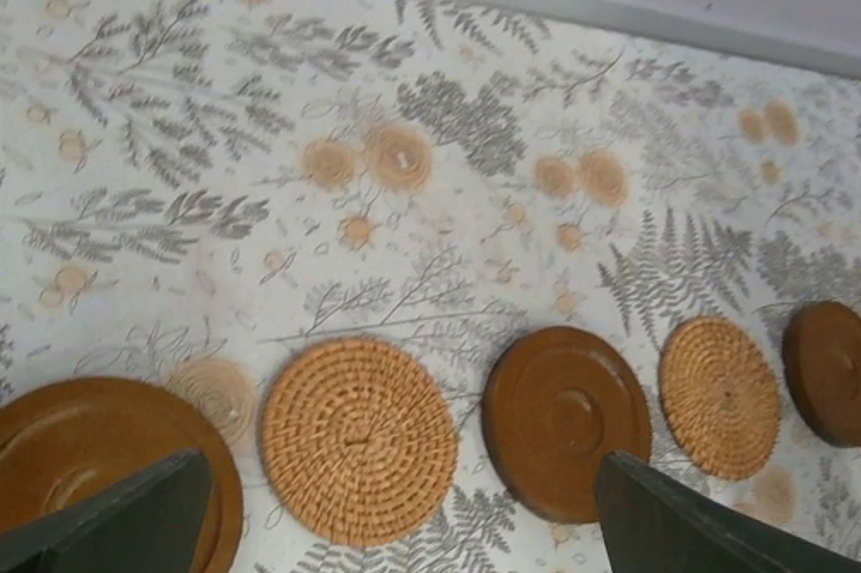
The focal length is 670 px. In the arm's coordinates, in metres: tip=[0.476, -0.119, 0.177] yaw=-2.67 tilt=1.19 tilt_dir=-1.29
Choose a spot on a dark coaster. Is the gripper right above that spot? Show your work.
Dark coaster: pixel (562, 402)
Where the gripper would land: (248, 512)
Gap right in the picture: about 0.168 m
Gap up in the picture: about 0.066 m
Picture right, in the arm's axes = (cos(yaw), sin(yaw)) = (cos(-2.67), sin(-2.67)) = (-0.891, -0.454)
Picture up, in the arm's axes = (-sin(yaw), cos(yaw)) = (0.454, -0.891)
Move = gap right * picture right + gap up * picture up = 0.168 * (-0.891, -0.454) + 0.066 * (0.454, -0.891) = (-0.120, -0.135) m
Goal = tip + move = (0.476, -0.119) + (-0.120, -0.135) = (0.356, -0.254) m
Distance to move = sqrt((-0.120)^2 + (-0.135)^2) = 0.181 m
Lined up (within 0.02 m)? 0.181 >= 0.02, so no
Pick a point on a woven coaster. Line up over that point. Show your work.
Woven coaster: pixel (362, 440)
Where the gripper would land: (248, 512)
Gap right in the picture: about 0.052 m
Gap up in the picture: about 0.035 m
Picture right, in the arm's axes = (cos(yaw), sin(yaw)) = (cos(-2.67), sin(-2.67)) = (-0.891, -0.454)
Picture up, in the arm's axes = (-sin(yaw), cos(yaw)) = (0.454, -0.891)
Move = gap right * picture right + gap up * picture up = 0.052 * (-0.891, -0.454) + 0.035 * (0.454, -0.891) = (-0.030, -0.055) m
Goal = tip + move = (0.476, -0.119) + (-0.030, -0.055) = (0.446, -0.174) m
Distance to move = sqrt((-0.030)^2 + (-0.055)^2) = 0.063 m
Lined up before moving (within 0.02 m)? 0.063 >= 0.02, so no
